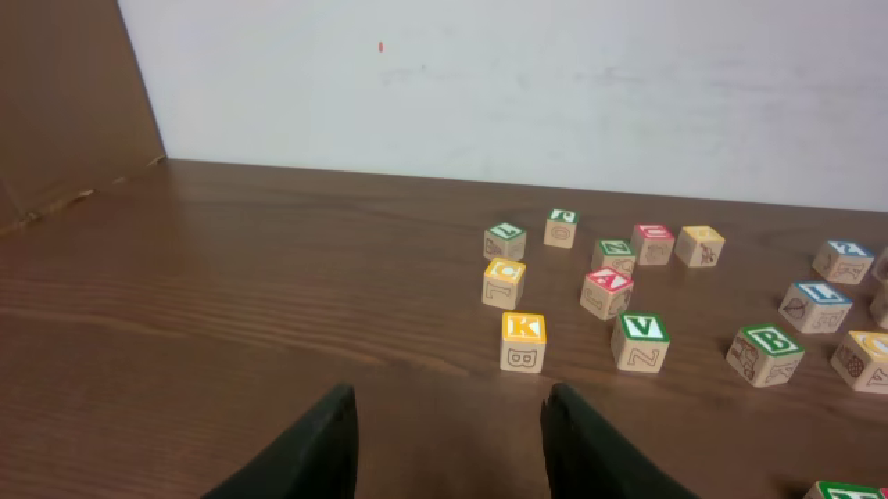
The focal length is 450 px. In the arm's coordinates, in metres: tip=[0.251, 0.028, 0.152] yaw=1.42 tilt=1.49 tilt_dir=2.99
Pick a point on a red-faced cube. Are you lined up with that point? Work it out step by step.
Red-faced cube: at (605, 295)
Spot straight below the gripper: below the picture
Error right in the picture ≈ 0.131 m
Error up in the picture ≈ 0.227 m
Picture right, in the arm's axes = (cos(yaw), sin(yaw)) = (cos(1.42), sin(1.42)) = (0.150, 0.989)
Picture up, in the arm's axes = (-sin(yaw), cos(yaw)) = (-0.989, 0.150)
Move = error right × picture right + error up × picture up = 0.131 × (0.150, 0.989) + 0.227 × (-0.989, 0.150) = (-0.205, 0.164) m
New position = tip + move = (0.251, 0.028) + (-0.205, 0.164) = (0.046, 0.192) m
Distance to move = √((-0.205)² + 0.164²) = 0.263 m
Lined up (within 0.02 m)? 0.263 ≥ 0.02, so no
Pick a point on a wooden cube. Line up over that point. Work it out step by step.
Wooden cube: at (766, 352)
Spot straight below the gripper: below the picture
Error right in the picture ≈ 0.220 m
Error up in the picture ≈ 0.159 m
Picture right, in the arm's axes = (cos(yaw), sin(yaw)) = (cos(1.42), sin(1.42)) = (0.150, 0.989)
Picture up, in the arm's axes = (-sin(yaw), cos(yaw)) = (-0.989, 0.150)
Move = error right × picture right + error up × picture up = 0.220 × (0.150, 0.989) + 0.159 × (-0.989, 0.150) = (-0.124, 0.241) m
New position = tip + move = (0.251, 0.028) + (-0.124, 0.241) = (0.127, 0.269) m
Distance to move = √((-0.124)² + 0.241²) = 0.271 m
Lined up to begin with (within 0.02 m)? 0.271 ≥ 0.02, so no
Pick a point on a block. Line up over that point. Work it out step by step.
Block: at (815, 307)
Spot straight below the gripper: below the picture
Error right in the picture ≈ 0.290 m
Error up in the picture ≈ 0.212 m
Picture right, in the arm's axes = (cos(yaw), sin(yaw)) = (cos(1.42), sin(1.42)) = (0.150, 0.989)
Picture up, in the arm's axes = (-sin(yaw), cos(yaw)) = (-0.989, 0.150)
Move = error right × picture right + error up × picture up = 0.290 × (0.150, 0.989) + 0.212 × (-0.989, 0.150) = (-0.166, 0.319) m
New position = tip + move = (0.251, 0.028) + (-0.166, 0.319) = (0.085, 0.347) m
Distance to move = √((-0.166)² + 0.319²) = 0.360 m
Lined up to begin with (within 0.02 m)? 0.360 ≥ 0.02, so no
